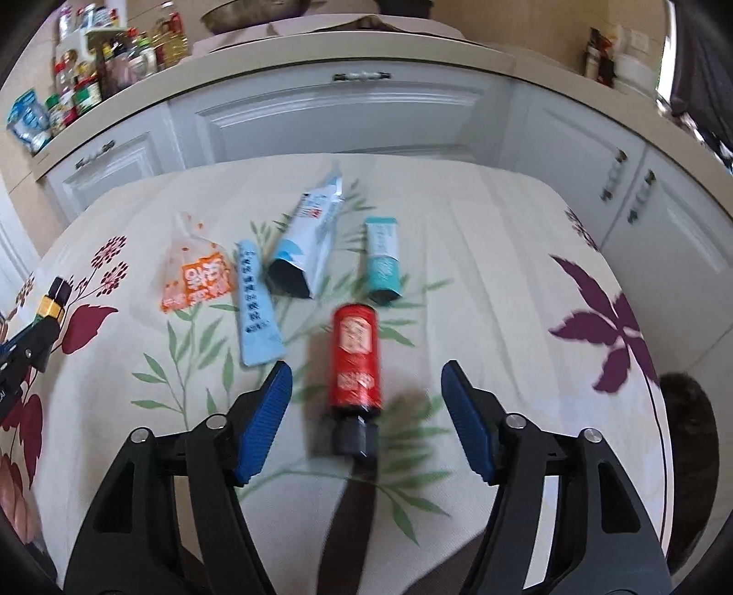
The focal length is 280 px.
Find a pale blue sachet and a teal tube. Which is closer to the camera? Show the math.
Pale blue sachet: pixel (257, 311), depth ≈ 14.7 cm
Teal tube: pixel (384, 256), depth ≈ 17.5 cm
Compare the depths: 14.7 < 17.5
Closer: pale blue sachet
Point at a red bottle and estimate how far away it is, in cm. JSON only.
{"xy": [356, 353], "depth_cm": 12.0}
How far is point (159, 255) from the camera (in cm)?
19.9
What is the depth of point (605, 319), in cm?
15.1
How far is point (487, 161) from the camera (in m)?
0.70
